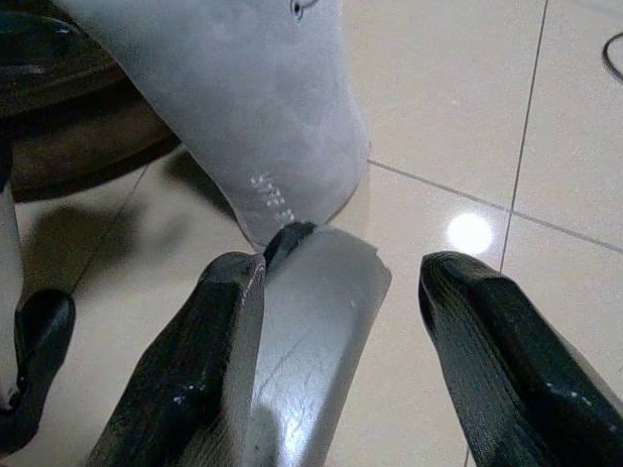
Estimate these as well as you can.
farthest of pixel column 55, row 405 and pixel column 42, row 103 = pixel column 55, row 405
pixel column 38, row 90 depth from viewpoint = 42.2 centimeters
closer one (pixel column 230, row 189, pixel column 133, row 42) = pixel column 133, row 42
sensor-to-pixel column 511, row 135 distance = 71.3 centimeters
